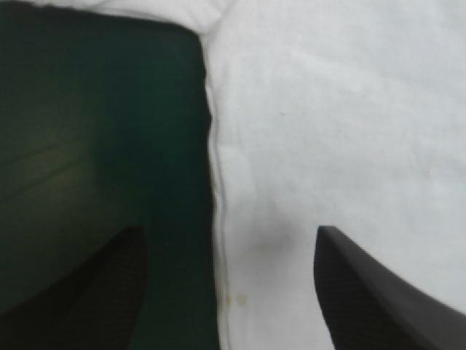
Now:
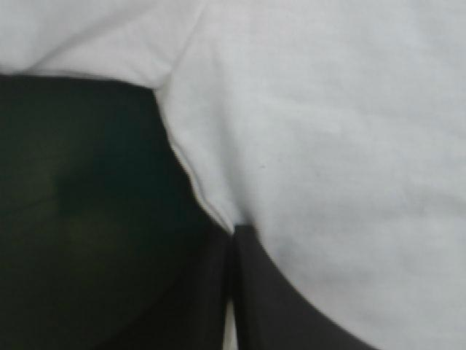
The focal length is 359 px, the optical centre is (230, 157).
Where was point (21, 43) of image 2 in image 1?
out of view
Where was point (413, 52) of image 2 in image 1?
[437, 35]
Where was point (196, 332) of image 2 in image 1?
on the gripper
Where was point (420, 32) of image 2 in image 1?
[444, 17]
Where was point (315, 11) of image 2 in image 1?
out of view
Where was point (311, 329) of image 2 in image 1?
on the gripper
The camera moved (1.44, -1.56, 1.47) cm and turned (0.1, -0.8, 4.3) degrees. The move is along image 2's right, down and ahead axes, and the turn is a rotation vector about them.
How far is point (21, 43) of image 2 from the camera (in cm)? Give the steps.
In image 1: out of view, so can't triangulate
Estimated depth ≈ 10.1 cm
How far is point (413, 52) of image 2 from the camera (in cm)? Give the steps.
In image 1: (437, 35)
Lens distortion: small
With the camera's turn undone = (437, 35) rotated by (-0.1, 0.8, -4.3) degrees = (434, 19)
Disparity in y = 19 − 52 = -33 px
Pixels from centre = 19 − 157 = -138 px
Depth = (focal length × move down − pixels from centre × move ahead) / disparity = (359 × (-1.56) − (-138) × 1.47) / (-33) = (-560.04 − (-202.86)) / (-33) = -357.18 / (-33) = 10.8 cm
